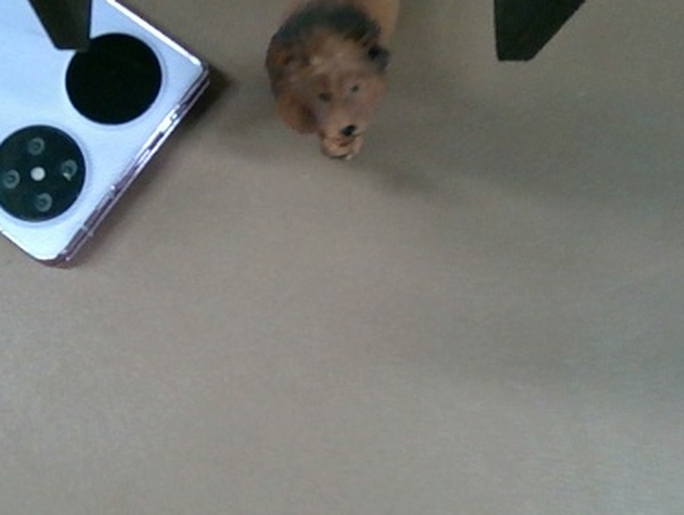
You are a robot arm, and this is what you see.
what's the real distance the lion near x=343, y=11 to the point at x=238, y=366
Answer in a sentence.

I'd say 11.4 cm.

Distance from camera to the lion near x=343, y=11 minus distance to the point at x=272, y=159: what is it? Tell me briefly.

Around -5.8 cm, I think.

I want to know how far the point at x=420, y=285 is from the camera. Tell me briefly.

Around 24.0 cm.

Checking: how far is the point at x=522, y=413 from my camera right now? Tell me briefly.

Depth: 23.7 cm.

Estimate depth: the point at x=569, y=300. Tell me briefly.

Looks like 24.4 cm.

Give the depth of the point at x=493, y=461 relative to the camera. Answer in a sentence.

Its depth is about 23.4 cm.

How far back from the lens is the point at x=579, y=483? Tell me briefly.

Depth: 23.6 cm.

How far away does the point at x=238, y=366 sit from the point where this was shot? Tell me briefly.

Somewhere near 23.0 cm.

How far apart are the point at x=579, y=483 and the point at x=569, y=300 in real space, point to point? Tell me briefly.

Around 5.9 cm, point to point.

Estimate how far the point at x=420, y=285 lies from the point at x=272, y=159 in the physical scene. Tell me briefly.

approx 6.5 cm

